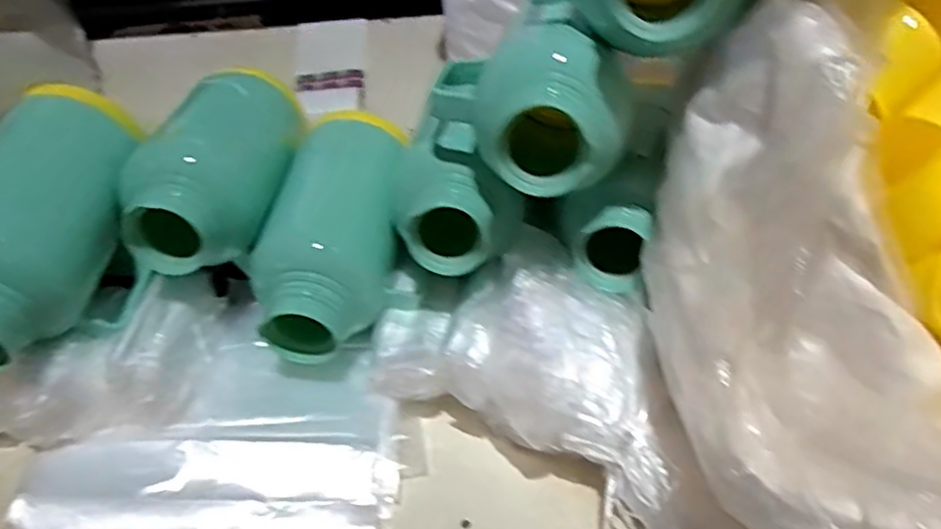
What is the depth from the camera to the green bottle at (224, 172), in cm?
65.1
